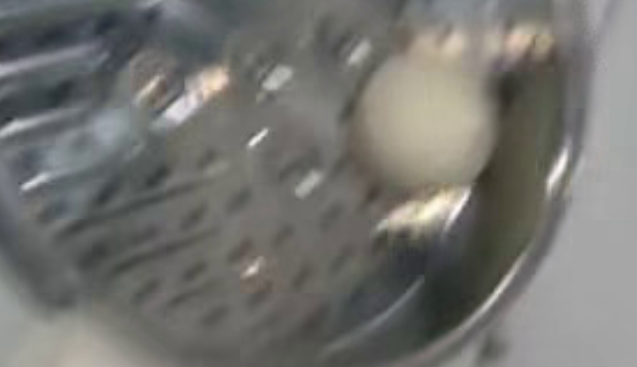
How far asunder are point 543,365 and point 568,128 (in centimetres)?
25.9

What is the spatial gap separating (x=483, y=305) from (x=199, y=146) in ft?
0.493

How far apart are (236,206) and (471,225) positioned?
122 millimetres

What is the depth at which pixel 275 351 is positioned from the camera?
0.354 metres

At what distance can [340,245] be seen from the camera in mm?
384

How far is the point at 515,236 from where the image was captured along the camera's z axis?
0.369 meters

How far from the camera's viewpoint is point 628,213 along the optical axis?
1.965ft

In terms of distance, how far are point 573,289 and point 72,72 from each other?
1.395 ft

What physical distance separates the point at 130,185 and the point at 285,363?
106mm

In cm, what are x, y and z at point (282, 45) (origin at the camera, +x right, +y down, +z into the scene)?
(-1.7, -6.5, 38.0)

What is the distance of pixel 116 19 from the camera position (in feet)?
1.123

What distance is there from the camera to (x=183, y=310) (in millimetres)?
341

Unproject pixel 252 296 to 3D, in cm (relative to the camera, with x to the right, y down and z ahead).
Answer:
(-3.1, 5.4, 36.0)

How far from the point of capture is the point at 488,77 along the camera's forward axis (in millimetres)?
401

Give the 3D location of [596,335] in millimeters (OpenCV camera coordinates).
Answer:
(207, 113, 555)

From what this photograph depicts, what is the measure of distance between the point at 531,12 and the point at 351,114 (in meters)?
0.102

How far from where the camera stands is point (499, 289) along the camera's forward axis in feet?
1.154

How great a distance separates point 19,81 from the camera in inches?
12.49
